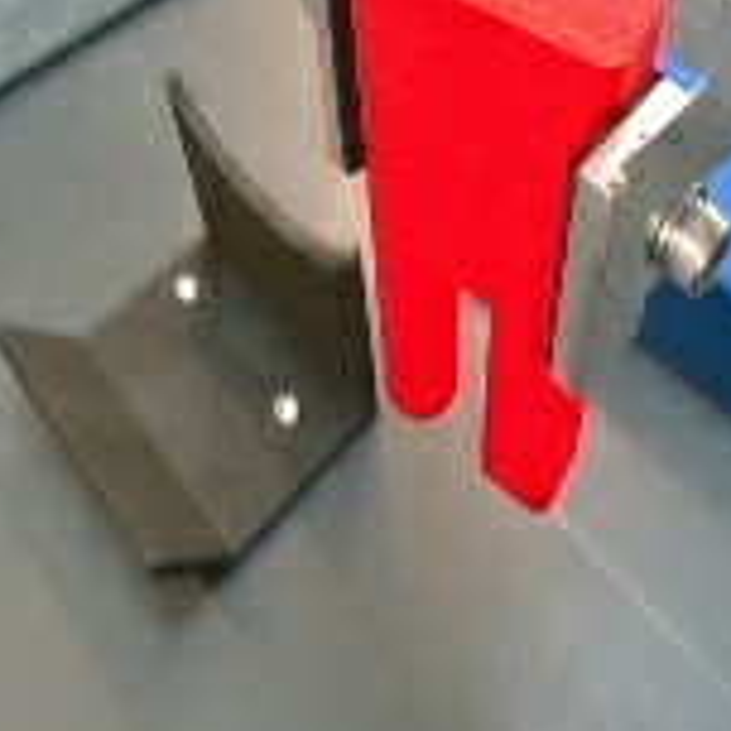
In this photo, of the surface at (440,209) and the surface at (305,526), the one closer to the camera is the surface at (440,209).
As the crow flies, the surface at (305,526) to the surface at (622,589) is 5.0 inches.
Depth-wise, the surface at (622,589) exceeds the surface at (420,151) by 5.7 inches.
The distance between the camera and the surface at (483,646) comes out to 10.8 inches.
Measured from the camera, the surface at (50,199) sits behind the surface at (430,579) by 5.0 inches.
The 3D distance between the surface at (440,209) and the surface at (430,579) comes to 6.9 inches.
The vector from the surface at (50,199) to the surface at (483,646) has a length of 11.5 inches.
